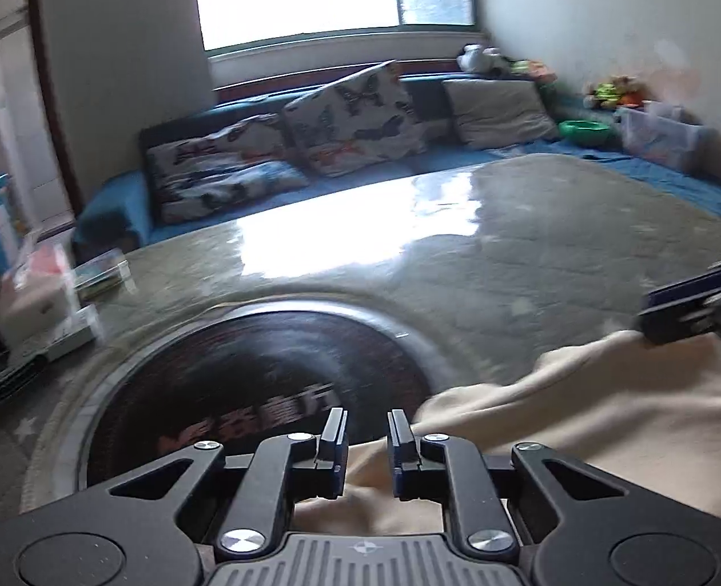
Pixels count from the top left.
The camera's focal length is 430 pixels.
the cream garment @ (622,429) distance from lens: 6.8 inches
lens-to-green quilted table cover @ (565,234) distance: 16.1 inches
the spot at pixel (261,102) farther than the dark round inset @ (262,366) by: 61.9 inches
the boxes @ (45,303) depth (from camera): 13.1 inches
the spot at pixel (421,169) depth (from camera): 71.1 inches
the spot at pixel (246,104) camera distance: 73.2 inches
